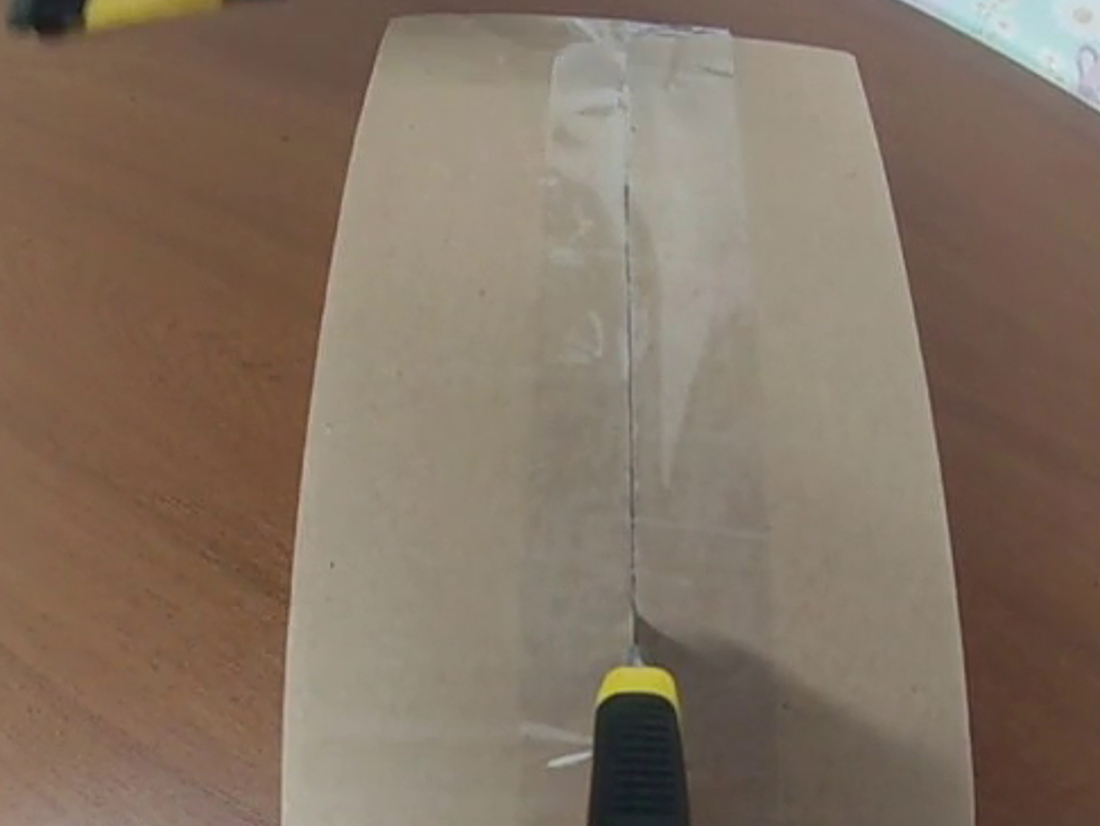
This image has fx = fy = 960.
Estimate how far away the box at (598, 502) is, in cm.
19.1
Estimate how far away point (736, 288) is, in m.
0.202
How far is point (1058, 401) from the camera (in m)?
0.414
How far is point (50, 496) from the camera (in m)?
0.324
